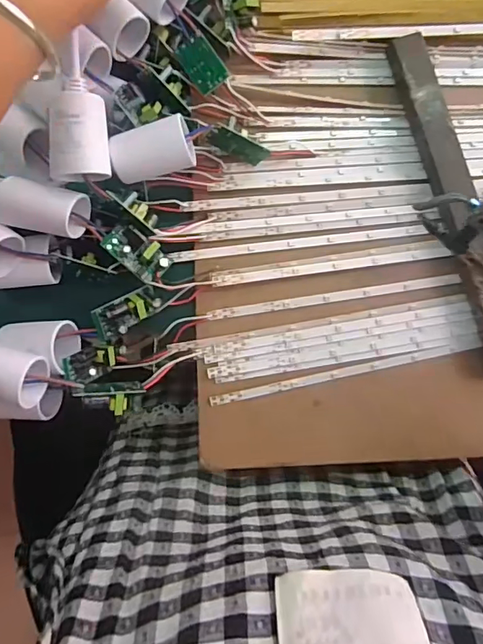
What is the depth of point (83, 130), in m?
0.25
